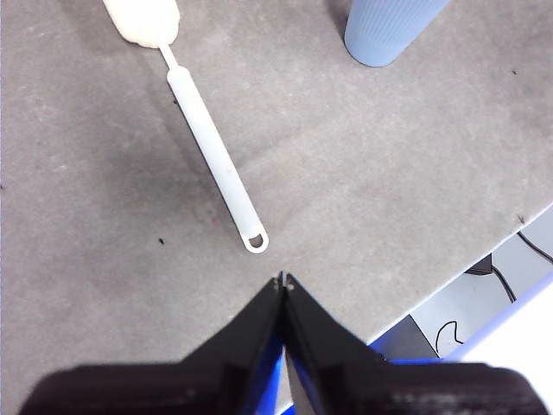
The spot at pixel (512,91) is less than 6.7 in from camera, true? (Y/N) N
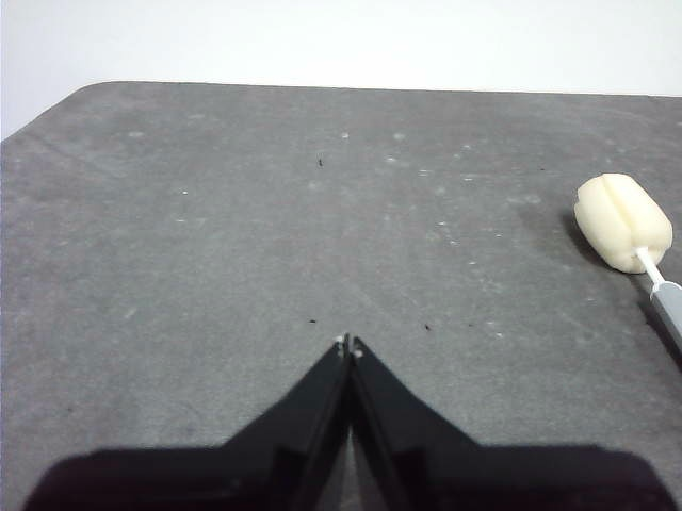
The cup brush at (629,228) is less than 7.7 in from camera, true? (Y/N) N
